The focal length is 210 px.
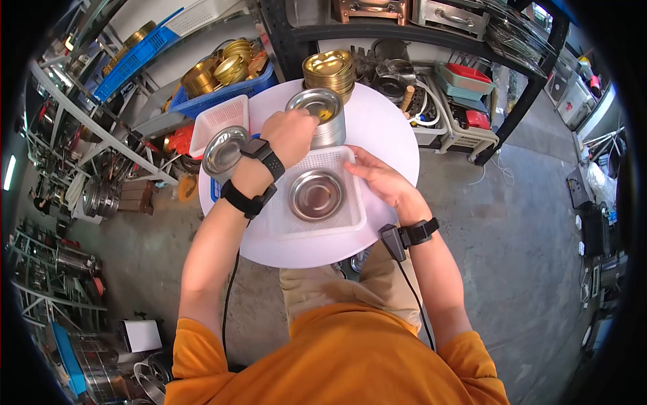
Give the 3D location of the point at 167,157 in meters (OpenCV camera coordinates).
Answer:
(-1.203, -0.361, 1.306)

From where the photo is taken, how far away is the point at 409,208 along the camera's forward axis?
32.6 cm

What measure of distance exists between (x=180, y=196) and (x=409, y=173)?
1.647 meters

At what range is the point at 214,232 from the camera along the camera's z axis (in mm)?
250

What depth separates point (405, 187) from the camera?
0.320 meters

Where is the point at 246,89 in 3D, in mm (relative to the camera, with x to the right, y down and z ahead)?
(-288, -455, 707)

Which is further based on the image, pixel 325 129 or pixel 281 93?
pixel 281 93

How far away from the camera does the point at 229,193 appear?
26.5cm

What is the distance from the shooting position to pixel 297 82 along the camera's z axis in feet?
1.918

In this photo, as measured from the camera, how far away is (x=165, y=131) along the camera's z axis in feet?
3.182

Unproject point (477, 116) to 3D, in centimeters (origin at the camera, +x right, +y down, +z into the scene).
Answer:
(77.4, -41.7, 71.4)

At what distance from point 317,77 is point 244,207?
37.8 cm

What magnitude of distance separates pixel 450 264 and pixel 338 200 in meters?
0.251

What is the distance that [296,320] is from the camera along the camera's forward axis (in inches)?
20.13

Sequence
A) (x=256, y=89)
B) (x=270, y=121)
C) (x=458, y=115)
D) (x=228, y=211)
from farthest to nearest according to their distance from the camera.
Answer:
(x=458, y=115), (x=256, y=89), (x=270, y=121), (x=228, y=211)

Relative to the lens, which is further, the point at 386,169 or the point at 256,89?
the point at 256,89

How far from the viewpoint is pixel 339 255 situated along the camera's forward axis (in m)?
0.392

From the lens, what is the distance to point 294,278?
0.581 meters

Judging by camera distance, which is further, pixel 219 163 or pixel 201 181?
pixel 201 181

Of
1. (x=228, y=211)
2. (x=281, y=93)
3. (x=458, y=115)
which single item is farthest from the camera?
(x=458, y=115)

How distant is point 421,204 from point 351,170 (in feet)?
0.444

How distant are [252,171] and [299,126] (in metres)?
0.094

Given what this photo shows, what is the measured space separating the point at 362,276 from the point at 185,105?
988 mm
